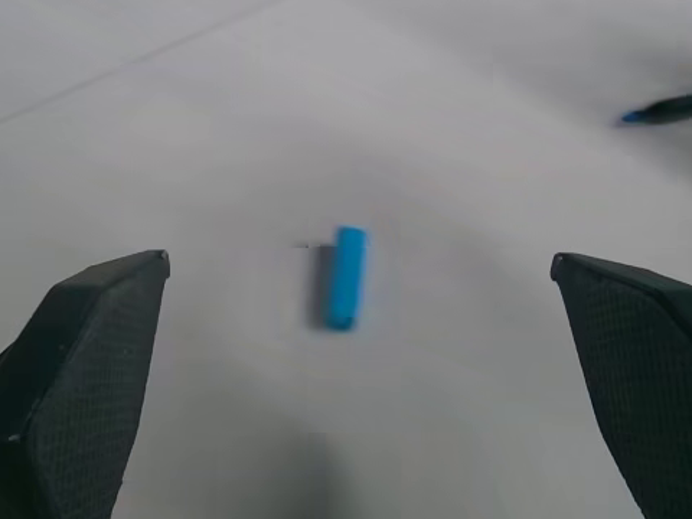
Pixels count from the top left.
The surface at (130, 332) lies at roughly 8.1 cm from the camera.
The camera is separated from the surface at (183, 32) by 25.0 cm.
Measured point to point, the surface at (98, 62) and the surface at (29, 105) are 3.6 cm apart.
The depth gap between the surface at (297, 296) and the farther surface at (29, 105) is 4.3 cm.
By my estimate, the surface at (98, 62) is 23.0 cm from the camera.
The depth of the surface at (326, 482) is 13.0 cm.
